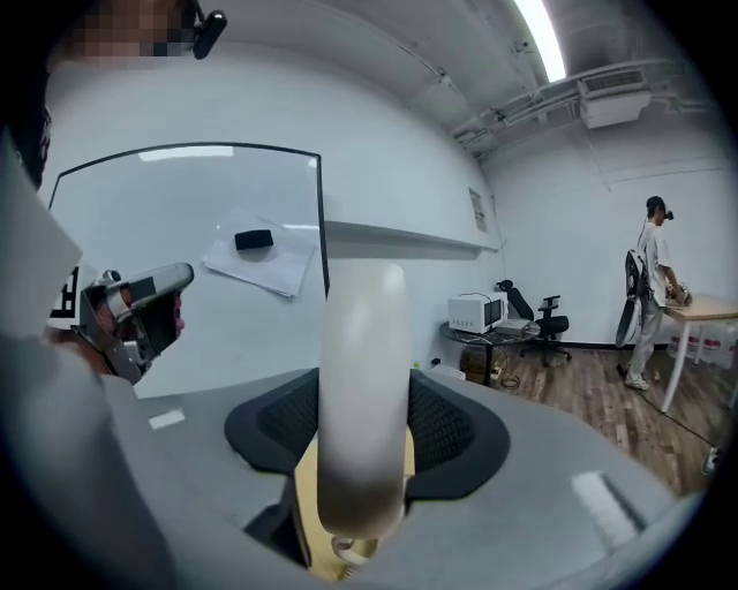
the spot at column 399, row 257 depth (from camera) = 127.5cm
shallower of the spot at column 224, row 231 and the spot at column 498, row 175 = the spot at column 224, row 231
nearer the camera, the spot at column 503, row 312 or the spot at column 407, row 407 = the spot at column 407, row 407
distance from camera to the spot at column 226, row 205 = 43.1cm
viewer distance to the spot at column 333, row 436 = 7.3cm
